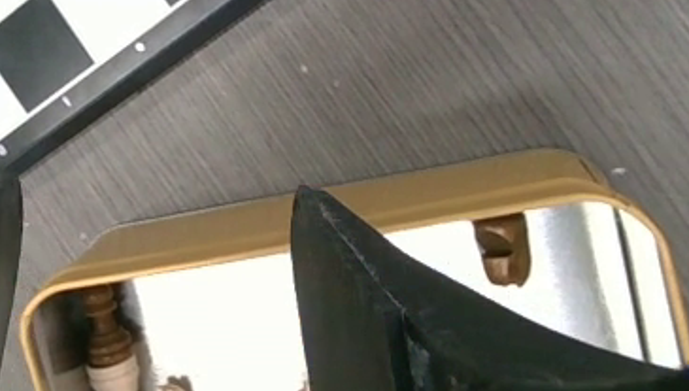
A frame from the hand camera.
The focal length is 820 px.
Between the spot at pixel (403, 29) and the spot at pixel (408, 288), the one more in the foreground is the spot at pixel (408, 288).
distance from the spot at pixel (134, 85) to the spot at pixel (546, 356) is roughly 0.211 metres
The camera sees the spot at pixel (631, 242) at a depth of 0.257 metres.
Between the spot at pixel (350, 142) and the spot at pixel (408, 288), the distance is 0.184 metres.
